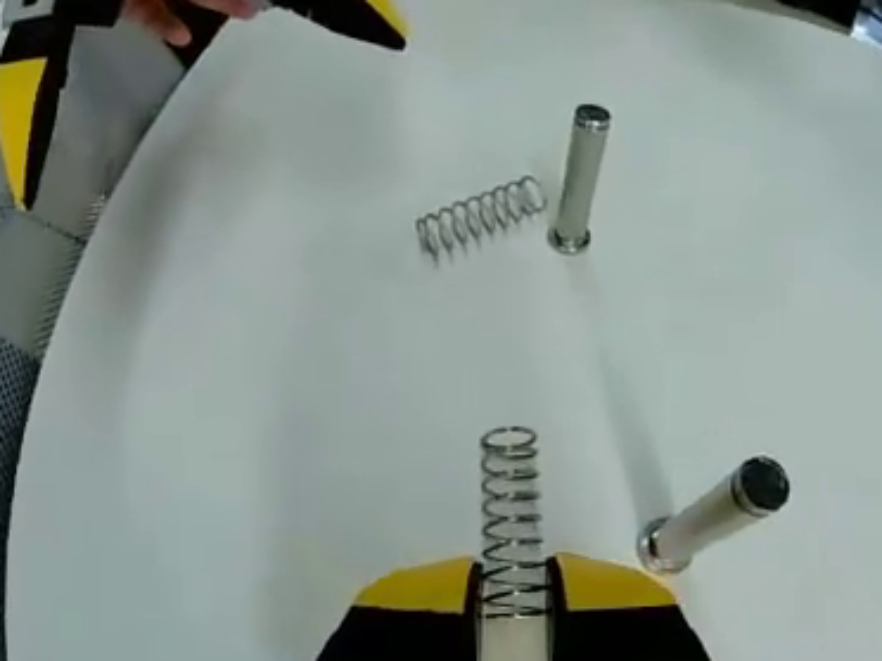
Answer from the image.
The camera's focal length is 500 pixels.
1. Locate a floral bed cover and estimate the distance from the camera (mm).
The camera can't see the floral bed cover from here.
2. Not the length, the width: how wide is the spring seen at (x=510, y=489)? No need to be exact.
I'd estimate 16 mm.
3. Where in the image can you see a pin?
(x=714, y=515)
